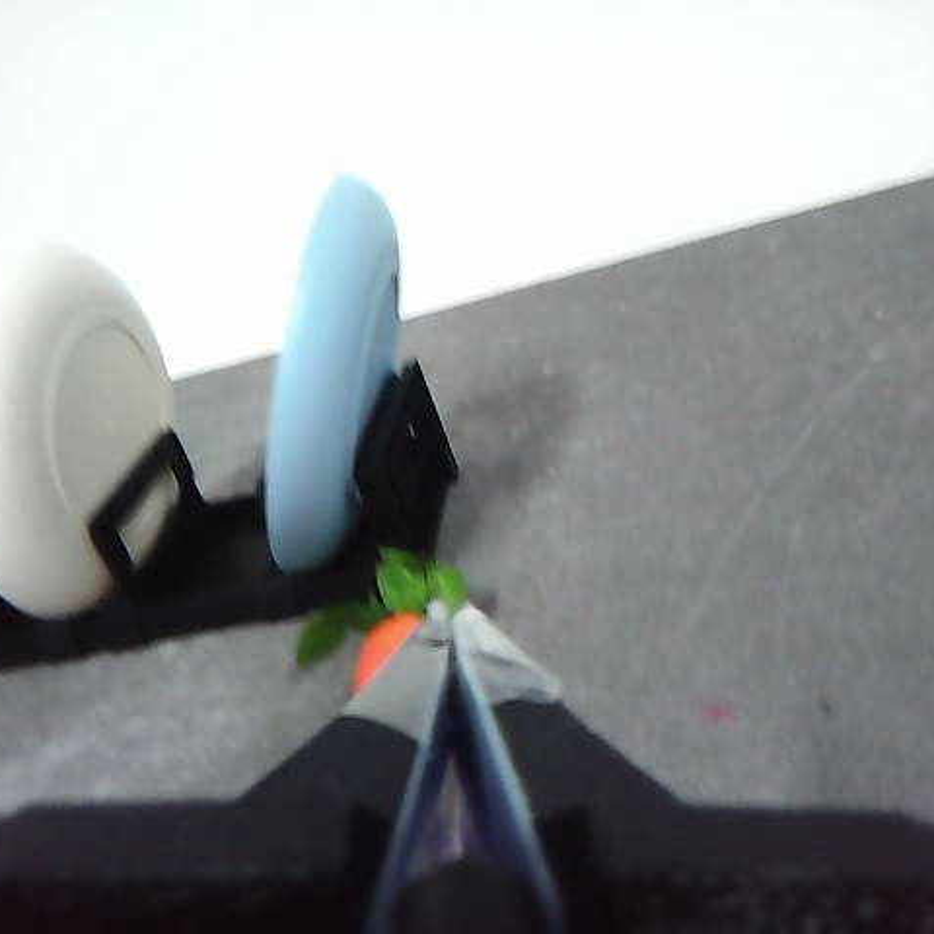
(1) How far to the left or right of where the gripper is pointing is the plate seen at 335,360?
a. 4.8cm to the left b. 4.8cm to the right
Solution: a. 4.8cm to the left
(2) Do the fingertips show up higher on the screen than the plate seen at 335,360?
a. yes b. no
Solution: b. no
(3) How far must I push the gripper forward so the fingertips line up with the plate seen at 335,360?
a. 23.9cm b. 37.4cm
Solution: a. 23.9cm
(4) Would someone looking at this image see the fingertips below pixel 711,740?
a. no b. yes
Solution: a. no
